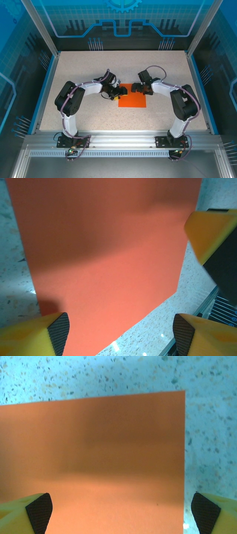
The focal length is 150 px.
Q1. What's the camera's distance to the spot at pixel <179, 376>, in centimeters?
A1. 9.8 cm

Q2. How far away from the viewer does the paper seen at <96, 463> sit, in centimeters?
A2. 11.6 cm

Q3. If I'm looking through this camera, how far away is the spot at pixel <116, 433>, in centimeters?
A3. 11.1 cm

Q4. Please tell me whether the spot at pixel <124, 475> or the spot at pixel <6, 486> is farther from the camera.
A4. the spot at pixel <6, 486>

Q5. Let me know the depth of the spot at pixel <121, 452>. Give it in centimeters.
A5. 11.1 cm

